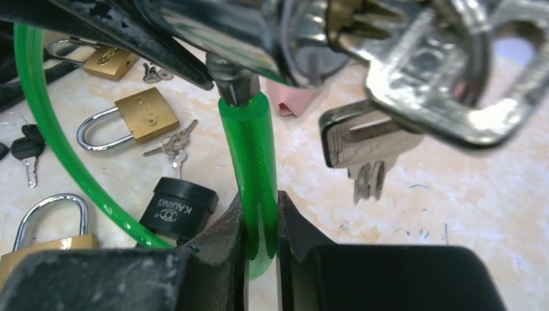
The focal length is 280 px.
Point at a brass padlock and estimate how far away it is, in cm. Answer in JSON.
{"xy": [145, 110], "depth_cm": 31.5}
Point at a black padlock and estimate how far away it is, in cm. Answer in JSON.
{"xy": [180, 210], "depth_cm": 23.8}
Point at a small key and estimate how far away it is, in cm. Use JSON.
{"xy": [27, 149], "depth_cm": 28.5}
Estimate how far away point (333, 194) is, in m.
0.288
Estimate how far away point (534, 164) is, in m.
0.333
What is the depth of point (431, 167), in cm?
31.8
